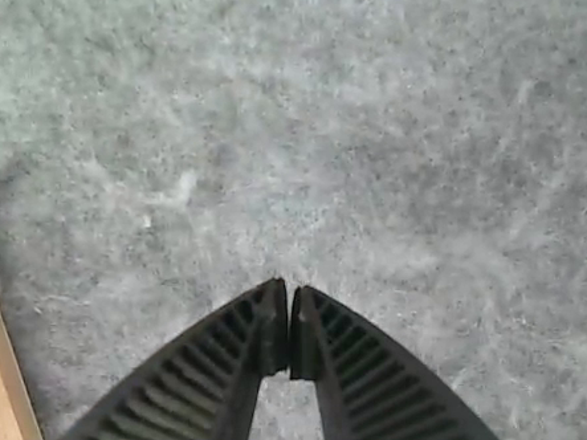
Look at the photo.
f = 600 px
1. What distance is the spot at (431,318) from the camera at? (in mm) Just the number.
176
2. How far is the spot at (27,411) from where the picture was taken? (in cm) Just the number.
18.1
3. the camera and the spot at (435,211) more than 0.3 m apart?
no
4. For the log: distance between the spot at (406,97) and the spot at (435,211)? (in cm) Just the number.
3.4
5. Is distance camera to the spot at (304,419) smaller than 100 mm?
no
